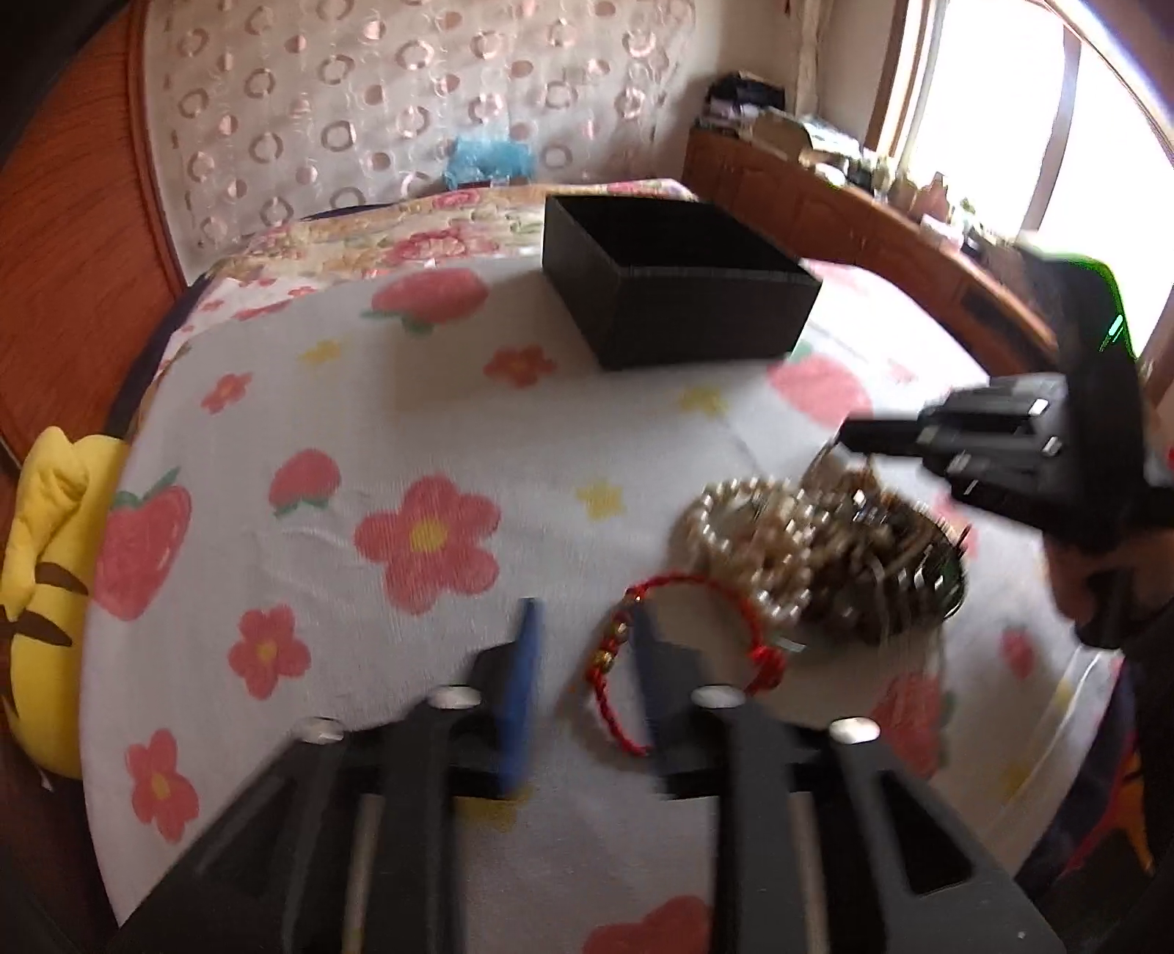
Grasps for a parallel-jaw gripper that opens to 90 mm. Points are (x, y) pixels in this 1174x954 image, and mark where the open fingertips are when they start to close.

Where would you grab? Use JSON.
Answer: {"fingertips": [[803, 487], [904, 652]]}

